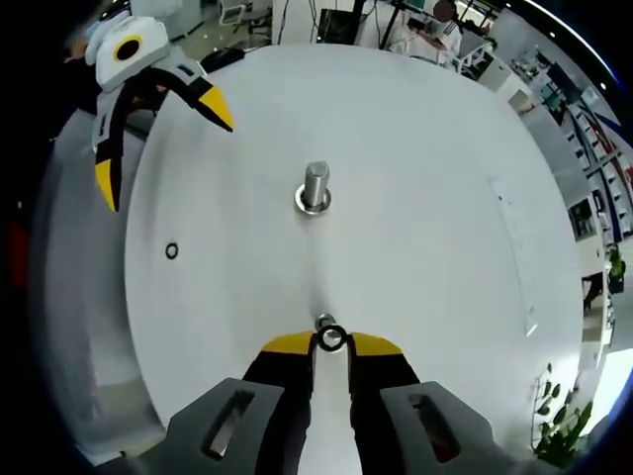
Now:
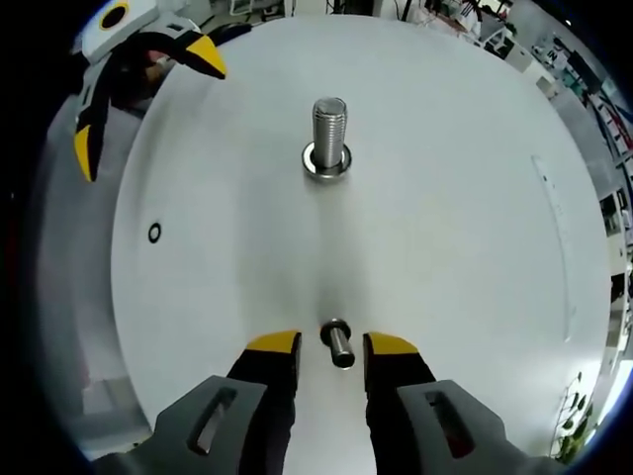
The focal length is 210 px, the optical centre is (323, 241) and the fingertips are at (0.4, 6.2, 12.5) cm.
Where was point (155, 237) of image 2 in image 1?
[172, 254]
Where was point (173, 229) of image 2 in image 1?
[188, 249]
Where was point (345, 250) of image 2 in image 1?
[328, 268]
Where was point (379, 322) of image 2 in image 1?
[360, 324]
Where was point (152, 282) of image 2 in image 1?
[170, 293]
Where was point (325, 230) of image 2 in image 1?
[312, 252]
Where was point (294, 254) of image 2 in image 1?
[290, 271]
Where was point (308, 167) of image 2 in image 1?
[298, 205]
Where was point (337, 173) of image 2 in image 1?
[320, 210]
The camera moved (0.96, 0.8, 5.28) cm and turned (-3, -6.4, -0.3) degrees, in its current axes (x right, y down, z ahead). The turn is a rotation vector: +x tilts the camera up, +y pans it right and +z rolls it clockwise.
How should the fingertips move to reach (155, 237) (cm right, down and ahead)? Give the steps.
In image 1: (172, 254)
Lens distortion: too large to triangulate
Depth ≈ 14.5 cm
Right of the camera ≈ -15.3 cm
Down from the camera ≈ -0.4 cm
Offset = (right, down, depth) - fingertips = (-15.3, -0.4, 14.5) - (0.4, 6.2, 12.5) = (-15.7, -6.6, 2.0) cm
Would the fingertips close on that exact spot? no
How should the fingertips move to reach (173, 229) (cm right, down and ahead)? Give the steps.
In image 1: (188, 249)
Lens distortion: too large to triangulate
Depth ≈ 14.7 cm
Right of the camera ≈ -12.9 cm
Down from the camera ≈ -1.1 cm
Offset = (right, down, depth) - fingertips = (-12.9, -1.1, 14.7) - (0.4, 6.2, 12.5) = (-13.3, -7.3, 2.2) cm
Would the fingertips close on that exact spot? no
